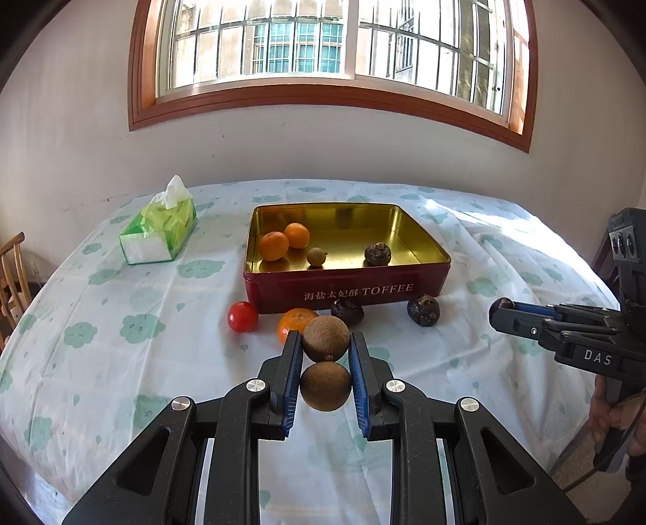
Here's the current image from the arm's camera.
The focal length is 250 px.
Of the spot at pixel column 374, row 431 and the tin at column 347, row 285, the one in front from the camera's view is the spot at pixel column 374, row 431.
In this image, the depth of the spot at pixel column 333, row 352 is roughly 4.3 in.
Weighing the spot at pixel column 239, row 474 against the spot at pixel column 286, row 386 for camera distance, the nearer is the spot at pixel column 239, row 474.
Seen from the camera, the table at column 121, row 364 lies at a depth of 6.9 in.
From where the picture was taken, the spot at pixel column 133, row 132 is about 22.4 in away.
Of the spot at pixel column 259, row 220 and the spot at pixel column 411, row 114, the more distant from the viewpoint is the spot at pixel column 411, row 114.
